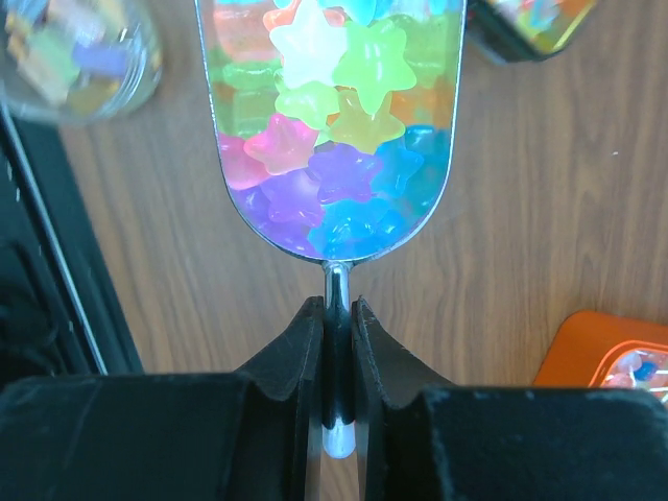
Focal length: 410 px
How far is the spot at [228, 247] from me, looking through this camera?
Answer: 29.7 cm
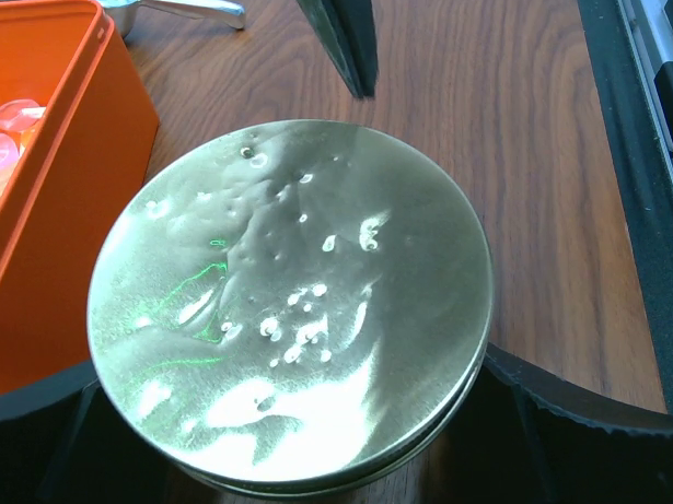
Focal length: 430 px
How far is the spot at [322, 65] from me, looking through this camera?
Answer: 25.8 cm
